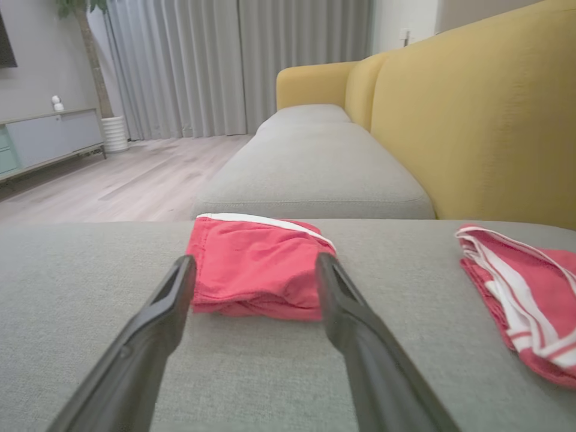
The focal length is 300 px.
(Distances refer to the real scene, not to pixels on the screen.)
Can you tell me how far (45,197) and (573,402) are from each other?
2.511 metres

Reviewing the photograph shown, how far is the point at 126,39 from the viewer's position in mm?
3442

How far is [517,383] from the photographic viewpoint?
0.207 metres

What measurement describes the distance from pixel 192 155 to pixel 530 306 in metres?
2.896

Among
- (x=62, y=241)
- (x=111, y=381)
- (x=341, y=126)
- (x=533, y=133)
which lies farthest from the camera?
(x=341, y=126)

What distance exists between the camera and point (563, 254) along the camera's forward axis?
0.301 meters

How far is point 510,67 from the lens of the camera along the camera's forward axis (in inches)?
20.39

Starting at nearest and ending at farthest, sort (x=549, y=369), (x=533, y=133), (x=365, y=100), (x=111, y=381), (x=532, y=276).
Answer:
(x=111, y=381), (x=549, y=369), (x=532, y=276), (x=533, y=133), (x=365, y=100)

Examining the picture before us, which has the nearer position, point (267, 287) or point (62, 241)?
point (267, 287)

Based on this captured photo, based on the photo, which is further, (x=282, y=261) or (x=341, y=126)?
(x=341, y=126)

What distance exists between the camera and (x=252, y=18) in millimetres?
3374

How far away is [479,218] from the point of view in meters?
0.598

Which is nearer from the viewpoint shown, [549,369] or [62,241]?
[549,369]

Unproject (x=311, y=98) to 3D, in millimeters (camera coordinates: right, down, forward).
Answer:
(200, -1066, 2827)

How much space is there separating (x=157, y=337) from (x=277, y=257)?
204 mm

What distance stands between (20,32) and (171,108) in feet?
5.510

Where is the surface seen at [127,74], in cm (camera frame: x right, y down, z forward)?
(-200.4, -178.3, 359.0)

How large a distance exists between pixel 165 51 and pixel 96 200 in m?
2.576

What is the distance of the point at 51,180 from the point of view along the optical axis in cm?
226.5

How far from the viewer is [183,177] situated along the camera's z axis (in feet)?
7.038

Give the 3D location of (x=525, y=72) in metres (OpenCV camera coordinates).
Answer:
(0.365, -0.220, 0.503)

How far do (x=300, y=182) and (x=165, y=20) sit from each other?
3.717m

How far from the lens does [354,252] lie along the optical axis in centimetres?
36.2
